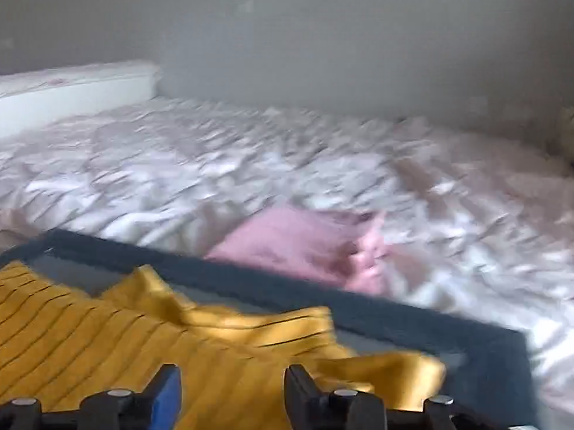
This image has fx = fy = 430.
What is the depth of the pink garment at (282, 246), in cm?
47.0
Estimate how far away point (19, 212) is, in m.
0.615
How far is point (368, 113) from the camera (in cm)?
181.4
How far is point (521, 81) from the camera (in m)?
1.434
